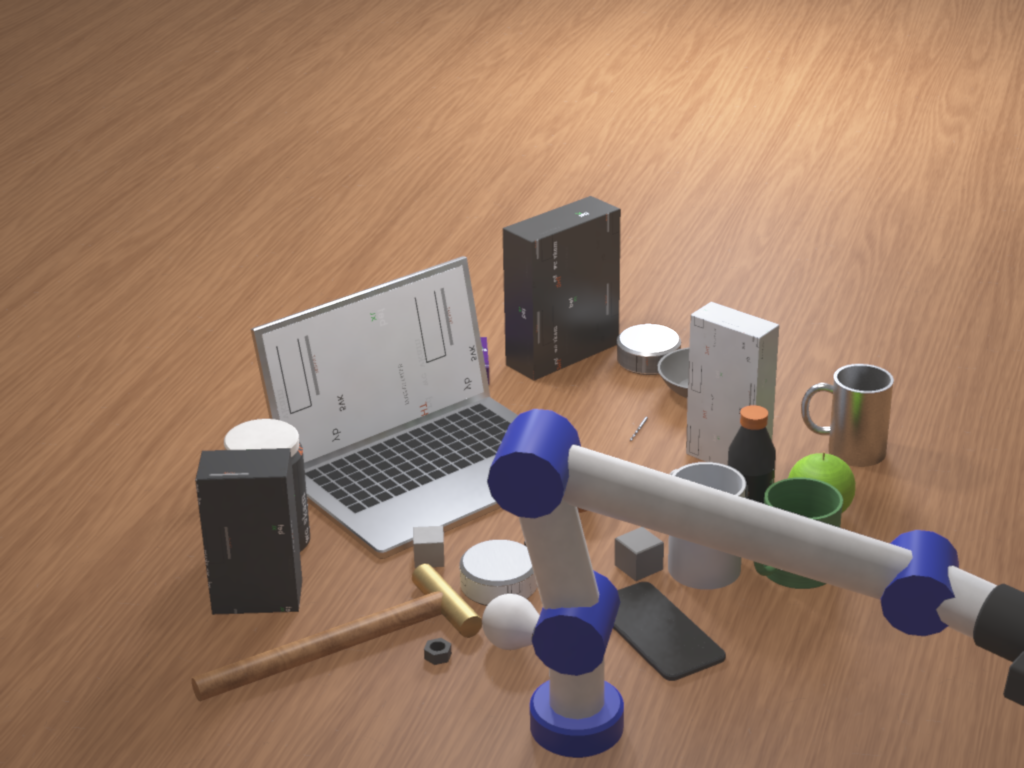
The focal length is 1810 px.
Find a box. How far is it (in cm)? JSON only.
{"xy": [727, 377], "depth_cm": 211.5}
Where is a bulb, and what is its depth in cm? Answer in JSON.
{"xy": [510, 622], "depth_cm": 184.4}
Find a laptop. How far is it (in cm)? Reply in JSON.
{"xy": [389, 405], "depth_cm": 222.7}
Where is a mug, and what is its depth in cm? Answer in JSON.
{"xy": [855, 414], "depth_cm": 214.2}
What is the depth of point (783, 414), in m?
2.287
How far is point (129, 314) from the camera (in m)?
2.564
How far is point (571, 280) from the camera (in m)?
2.348
